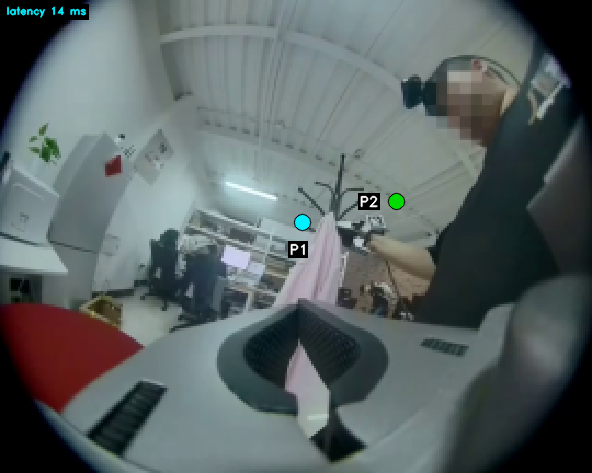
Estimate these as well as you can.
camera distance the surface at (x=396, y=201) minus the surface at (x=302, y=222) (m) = -1.64
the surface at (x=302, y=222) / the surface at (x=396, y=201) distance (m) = 2.44
